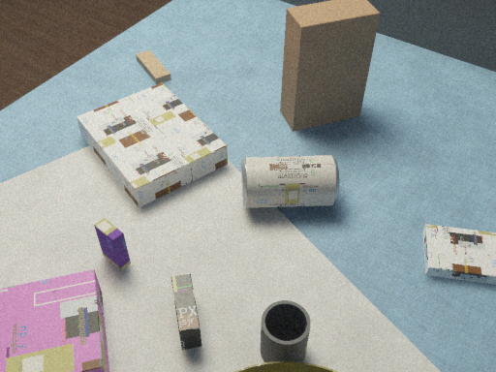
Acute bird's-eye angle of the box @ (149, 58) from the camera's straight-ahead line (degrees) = 32
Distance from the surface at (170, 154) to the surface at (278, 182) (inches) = 6.4
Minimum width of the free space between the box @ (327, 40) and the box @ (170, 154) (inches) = 4.8
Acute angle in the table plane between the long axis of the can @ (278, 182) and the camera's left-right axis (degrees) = 2
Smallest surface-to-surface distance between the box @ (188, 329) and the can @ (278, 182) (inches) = 5.2
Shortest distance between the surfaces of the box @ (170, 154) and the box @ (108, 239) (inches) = 2.8
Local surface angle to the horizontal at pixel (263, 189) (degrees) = 60
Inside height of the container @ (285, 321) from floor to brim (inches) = 2.0
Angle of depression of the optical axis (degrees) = 46
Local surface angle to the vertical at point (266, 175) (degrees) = 60
